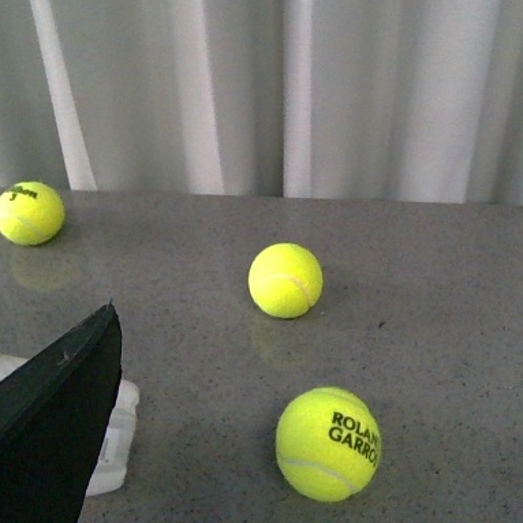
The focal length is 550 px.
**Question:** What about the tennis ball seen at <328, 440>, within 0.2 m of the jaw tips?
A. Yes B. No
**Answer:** B

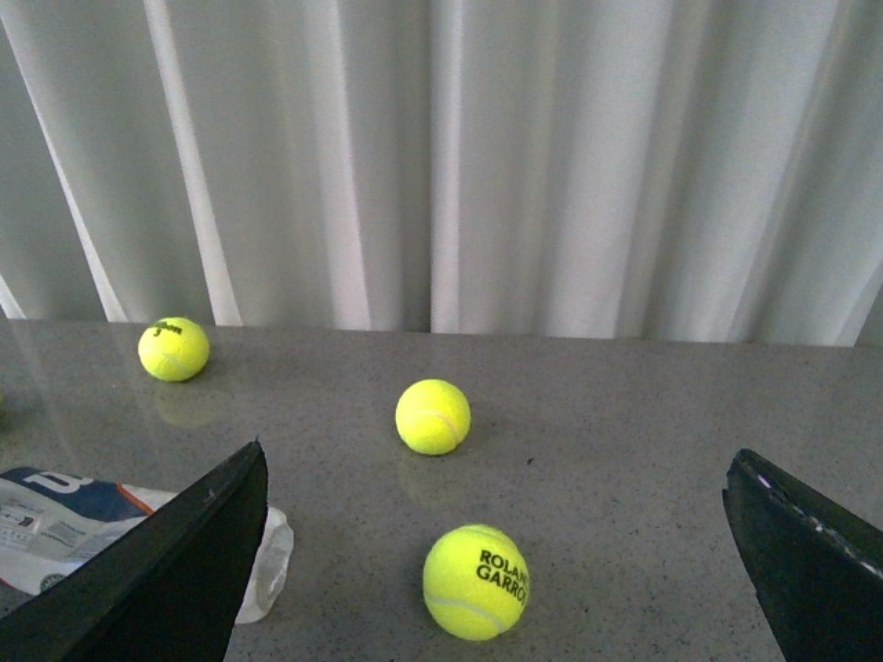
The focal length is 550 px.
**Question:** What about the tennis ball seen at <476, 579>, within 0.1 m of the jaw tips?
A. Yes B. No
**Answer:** B

